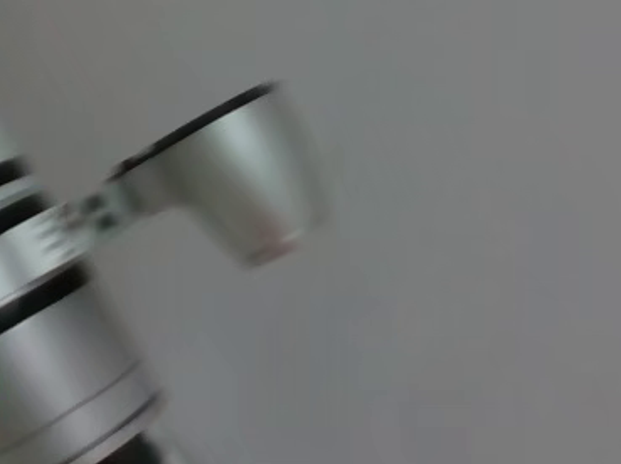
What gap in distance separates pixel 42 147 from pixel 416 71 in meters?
0.346

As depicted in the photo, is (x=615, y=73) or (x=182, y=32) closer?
(x=615, y=73)

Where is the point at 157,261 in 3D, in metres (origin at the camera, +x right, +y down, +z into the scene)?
(-0.105, 0.020, 0.694)

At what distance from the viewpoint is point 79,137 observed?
732mm

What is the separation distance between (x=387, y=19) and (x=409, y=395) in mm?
200

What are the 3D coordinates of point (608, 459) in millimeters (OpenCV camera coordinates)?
(131, 100, 465)

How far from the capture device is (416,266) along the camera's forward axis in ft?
1.765

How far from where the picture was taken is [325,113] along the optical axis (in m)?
0.573

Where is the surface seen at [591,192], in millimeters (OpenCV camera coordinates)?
(125, -18, 461)

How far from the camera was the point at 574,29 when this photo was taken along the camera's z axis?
465mm

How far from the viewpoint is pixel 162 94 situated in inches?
26.29

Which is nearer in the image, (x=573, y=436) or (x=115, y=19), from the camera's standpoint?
(x=573, y=436)

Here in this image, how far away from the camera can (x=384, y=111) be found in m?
0.544

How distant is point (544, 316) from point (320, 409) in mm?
167

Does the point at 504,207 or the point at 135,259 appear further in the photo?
the point at 135,259

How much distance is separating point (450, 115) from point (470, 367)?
127 millimetres

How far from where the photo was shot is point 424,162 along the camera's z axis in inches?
20.81

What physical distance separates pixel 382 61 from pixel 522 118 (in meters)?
0.092

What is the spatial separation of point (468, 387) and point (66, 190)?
1.172ft

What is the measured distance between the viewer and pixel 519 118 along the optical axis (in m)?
0.487

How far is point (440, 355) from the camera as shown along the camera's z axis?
20.96 inches
